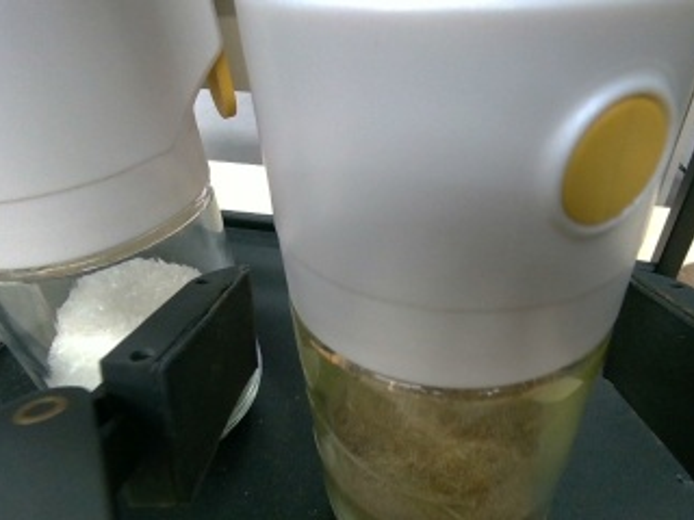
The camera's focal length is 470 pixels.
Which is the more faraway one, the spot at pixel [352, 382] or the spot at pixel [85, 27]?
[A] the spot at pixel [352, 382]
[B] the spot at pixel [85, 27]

B

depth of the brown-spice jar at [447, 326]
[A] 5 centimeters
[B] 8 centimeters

A

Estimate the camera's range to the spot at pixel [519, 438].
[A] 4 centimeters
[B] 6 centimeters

B

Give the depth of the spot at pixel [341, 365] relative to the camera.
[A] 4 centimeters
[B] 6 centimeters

B

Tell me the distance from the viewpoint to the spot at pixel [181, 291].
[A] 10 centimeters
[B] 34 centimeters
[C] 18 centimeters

A

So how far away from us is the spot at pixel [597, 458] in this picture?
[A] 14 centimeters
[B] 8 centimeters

A

